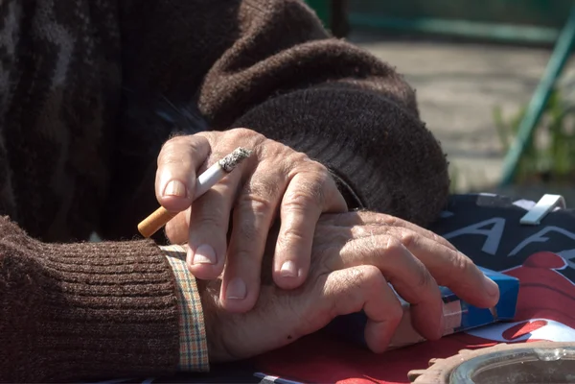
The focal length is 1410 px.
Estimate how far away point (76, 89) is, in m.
0.828
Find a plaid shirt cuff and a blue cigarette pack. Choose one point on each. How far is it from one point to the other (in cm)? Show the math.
Plaid shirt cuff: pixel (188, 314), depth ≈ 63.0 cm
Blue cigarette pack: pixel (451, 314), depth ≈ 66.3 cm
Gap in the image plane ≈ 12.1 cm
Depth gap = 66.3 - 63.0 = 3.3 cm
Total distance = sqrt(gap in the image plane^2 + depth gap^2) = sqrt(12.1^2 + 3.3^2) = 12.5 cm
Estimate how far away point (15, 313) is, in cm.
60.0
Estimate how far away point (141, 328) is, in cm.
62.3
